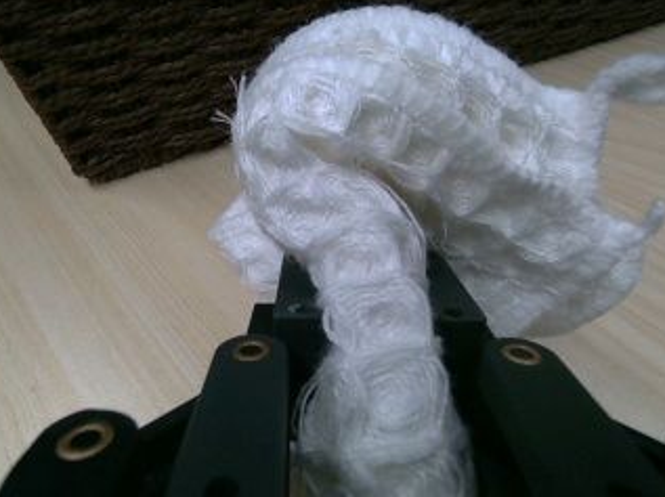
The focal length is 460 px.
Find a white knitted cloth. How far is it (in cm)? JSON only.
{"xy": [408, 145], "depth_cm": 8.0}
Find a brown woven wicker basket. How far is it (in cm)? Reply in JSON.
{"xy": [120, 61], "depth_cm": 19.2}
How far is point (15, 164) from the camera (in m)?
0.246
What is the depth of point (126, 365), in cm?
16.9
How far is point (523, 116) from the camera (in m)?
0.083
